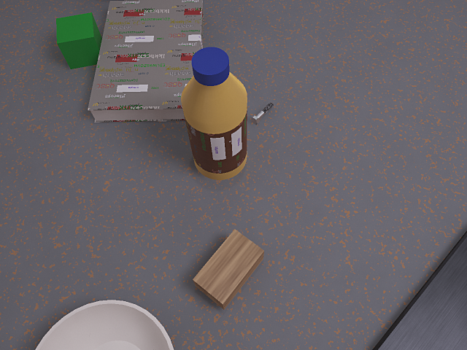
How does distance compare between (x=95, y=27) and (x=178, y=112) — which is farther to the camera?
(x=95, y=27)

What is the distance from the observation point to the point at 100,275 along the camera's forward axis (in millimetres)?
397

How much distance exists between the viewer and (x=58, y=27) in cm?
49.9

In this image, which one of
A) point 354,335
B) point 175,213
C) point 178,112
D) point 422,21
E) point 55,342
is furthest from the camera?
point 422,21

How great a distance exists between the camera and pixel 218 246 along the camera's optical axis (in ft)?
1.340

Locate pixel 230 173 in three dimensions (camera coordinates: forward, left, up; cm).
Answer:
(43.6, 0.3, 0.1)

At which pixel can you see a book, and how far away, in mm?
(146, 60), 496 mm

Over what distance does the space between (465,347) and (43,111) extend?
50.2 centimetres

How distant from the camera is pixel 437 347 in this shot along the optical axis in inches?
13.71

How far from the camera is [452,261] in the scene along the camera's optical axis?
1.256 feet

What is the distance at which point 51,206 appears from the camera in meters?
0.434

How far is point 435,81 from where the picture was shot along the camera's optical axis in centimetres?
50.0

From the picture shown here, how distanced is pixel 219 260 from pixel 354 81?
284 millimetres

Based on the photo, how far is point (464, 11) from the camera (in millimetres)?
557

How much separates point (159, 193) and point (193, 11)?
0.255m

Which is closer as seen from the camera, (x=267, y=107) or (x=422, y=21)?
(x=267, y=107)

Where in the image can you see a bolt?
(261, 113)

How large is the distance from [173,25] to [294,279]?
0.348m

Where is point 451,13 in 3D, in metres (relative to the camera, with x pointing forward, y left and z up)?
(0.555, -0.295, 0.219)
